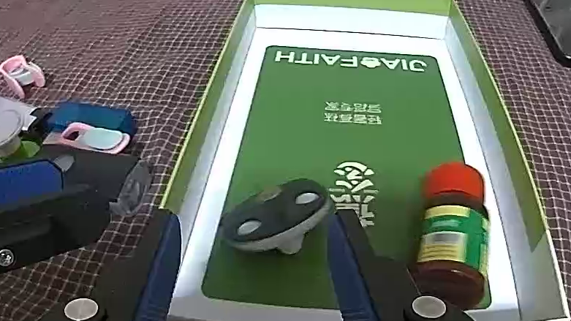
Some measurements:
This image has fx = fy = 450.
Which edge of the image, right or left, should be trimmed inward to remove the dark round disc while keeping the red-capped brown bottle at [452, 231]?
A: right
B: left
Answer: B: left
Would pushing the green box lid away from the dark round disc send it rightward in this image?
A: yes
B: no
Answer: A: yes
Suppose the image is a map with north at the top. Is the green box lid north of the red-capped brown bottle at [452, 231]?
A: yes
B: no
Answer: A: yes
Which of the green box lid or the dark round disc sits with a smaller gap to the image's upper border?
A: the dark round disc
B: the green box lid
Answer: B: the green box lid
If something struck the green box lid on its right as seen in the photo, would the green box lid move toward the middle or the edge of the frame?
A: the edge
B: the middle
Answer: B: the middle
